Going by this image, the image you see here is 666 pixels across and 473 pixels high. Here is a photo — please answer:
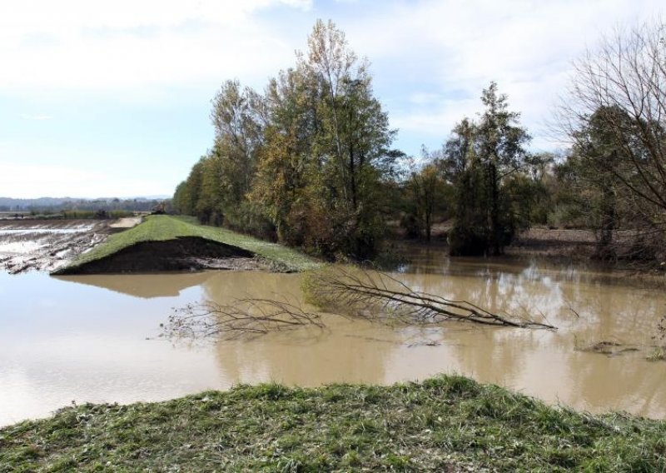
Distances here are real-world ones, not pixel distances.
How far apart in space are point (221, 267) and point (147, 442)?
1739 centimetres

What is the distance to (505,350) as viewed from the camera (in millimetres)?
9688

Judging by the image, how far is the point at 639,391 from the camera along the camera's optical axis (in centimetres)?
745

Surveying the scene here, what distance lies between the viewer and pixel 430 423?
5.22 meters

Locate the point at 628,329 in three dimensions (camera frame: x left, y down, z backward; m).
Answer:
(-7.29, 2.29, -11.44)

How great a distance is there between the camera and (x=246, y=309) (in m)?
13.6

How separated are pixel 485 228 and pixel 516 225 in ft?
6.83

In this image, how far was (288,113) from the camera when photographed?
30.6 m

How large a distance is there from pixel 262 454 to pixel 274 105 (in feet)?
102

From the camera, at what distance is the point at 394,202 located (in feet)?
105

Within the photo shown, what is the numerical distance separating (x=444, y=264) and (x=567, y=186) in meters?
7.98

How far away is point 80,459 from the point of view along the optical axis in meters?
4.64

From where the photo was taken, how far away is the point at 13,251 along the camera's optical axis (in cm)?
2927

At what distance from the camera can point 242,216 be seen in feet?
121

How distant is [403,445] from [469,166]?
25.6 m

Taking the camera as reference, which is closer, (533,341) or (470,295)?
(533,341)

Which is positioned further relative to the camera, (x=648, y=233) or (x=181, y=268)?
(x=181, y=268)

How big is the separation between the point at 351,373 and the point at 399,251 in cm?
1970

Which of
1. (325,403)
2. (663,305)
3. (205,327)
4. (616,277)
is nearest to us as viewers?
(325,403)

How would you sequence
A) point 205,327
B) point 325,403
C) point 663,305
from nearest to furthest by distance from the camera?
point 325,403
point 205,327
point 663,305

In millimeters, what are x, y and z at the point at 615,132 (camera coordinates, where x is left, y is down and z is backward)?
(-5462, -2003, -8977)

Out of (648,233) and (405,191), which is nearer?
(648,233)

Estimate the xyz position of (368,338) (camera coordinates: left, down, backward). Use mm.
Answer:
(-796, 2295, -10453)
